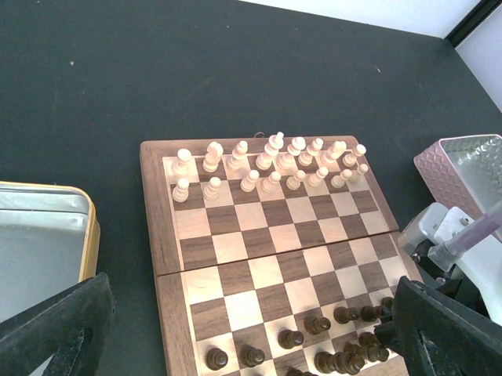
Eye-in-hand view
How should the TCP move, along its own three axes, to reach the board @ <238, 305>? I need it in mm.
15 mm left / 140 mm down / 131 mm forward
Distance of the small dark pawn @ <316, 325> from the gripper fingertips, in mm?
206 mm
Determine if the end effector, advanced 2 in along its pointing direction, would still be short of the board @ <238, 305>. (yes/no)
Yes
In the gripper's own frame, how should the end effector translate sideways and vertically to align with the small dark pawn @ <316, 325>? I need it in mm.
55 mm right / 156 mm down
